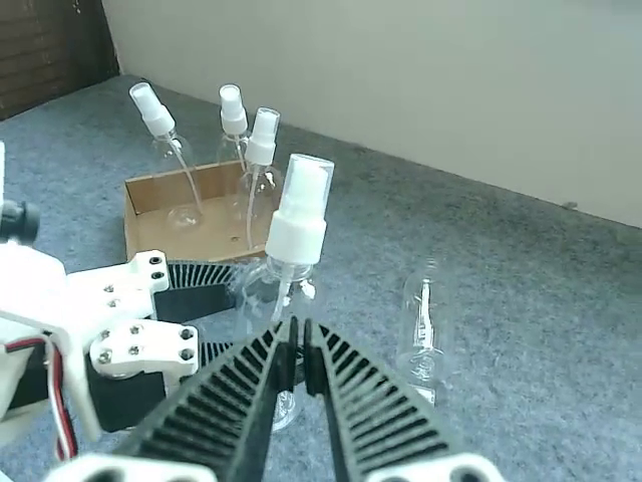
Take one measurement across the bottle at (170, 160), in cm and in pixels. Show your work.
Actual span: about 14.0 cm
Edge pixels: (154, 92), (186, 228)
Span in pixels = sqrt((186 - 154)^2 + (228 - 92)^2) = 140 px
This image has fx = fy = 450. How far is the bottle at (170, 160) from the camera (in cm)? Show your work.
Depth = focal length * actual span / span in pixels = 450 * 14.0 / 140 = 45.0 cm
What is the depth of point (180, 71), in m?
0.689
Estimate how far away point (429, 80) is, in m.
0.496
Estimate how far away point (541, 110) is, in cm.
45.4
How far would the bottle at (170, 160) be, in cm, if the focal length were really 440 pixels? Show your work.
Depth = focal length * actual span / span in pixels = 440 * 14.0 / 140 = 44.0 cm
